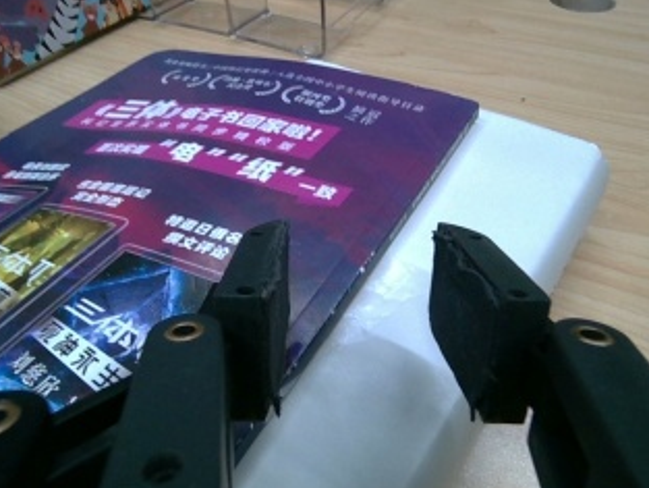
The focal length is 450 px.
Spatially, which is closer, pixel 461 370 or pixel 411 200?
pixel 461 370

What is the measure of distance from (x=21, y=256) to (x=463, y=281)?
0.132 meters

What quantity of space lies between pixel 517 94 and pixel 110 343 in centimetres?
26.1

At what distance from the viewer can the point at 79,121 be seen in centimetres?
21.0

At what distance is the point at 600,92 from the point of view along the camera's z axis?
271 millimetres

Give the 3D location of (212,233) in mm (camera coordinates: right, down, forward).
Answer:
(-34, -3, 139)

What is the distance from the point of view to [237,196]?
150 millimetres

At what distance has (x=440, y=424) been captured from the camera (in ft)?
0.351

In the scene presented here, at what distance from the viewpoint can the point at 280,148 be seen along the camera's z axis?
0.549 feet

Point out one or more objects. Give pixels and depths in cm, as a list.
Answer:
- white book (509, 204): 15.4 cm
- purple cover (144, 204): 15.0 cm

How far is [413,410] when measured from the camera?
0.356 ft

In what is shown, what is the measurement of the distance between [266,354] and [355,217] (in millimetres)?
76

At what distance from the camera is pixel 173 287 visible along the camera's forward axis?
0.126 meters

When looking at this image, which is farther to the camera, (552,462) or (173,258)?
(173,258)

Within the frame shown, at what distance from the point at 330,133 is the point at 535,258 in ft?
0.279

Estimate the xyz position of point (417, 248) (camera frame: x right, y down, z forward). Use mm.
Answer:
(29, 1, 142)

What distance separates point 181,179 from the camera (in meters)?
0.159

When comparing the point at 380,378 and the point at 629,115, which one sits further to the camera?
the point at 629,115
